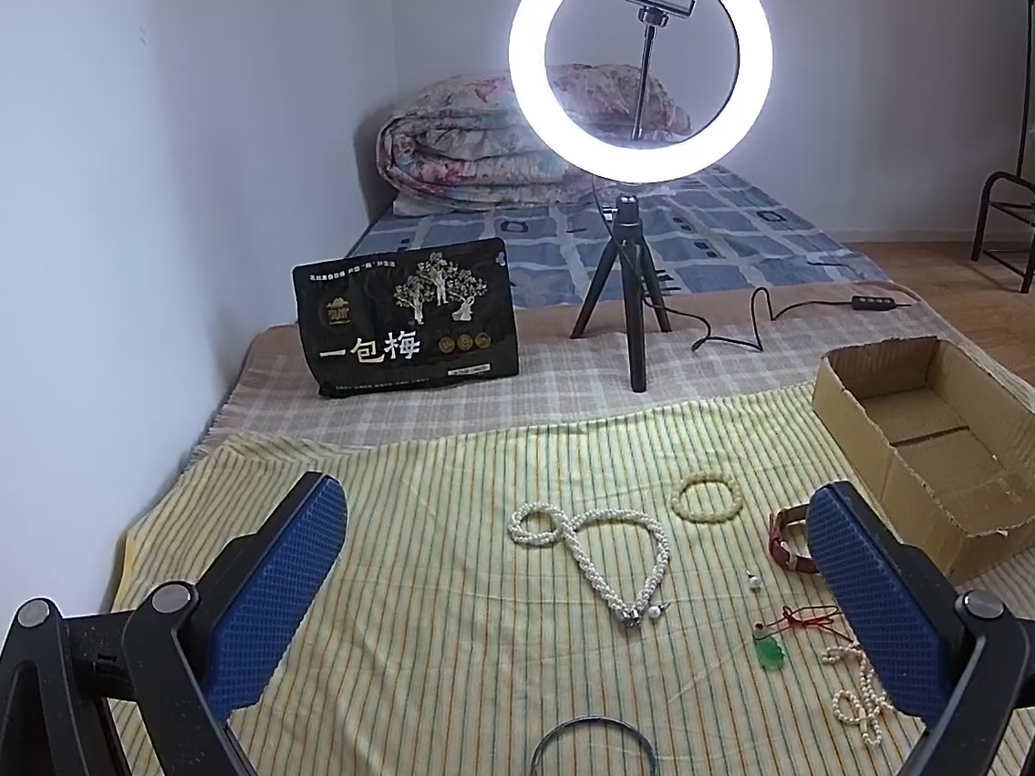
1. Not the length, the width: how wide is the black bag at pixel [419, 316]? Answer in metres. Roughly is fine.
Around 0.15 metres across.
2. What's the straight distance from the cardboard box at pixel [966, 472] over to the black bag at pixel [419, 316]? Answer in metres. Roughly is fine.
About 0.57 metres.
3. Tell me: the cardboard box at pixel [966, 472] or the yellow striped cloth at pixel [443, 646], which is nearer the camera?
I'd say the yellow striped cloth.
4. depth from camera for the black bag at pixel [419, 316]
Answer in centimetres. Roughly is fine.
The black bag at pixel [419, 316] sits about 59 centimetres away.
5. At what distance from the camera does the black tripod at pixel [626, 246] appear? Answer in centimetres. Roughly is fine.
Looks like 60 centimetres.
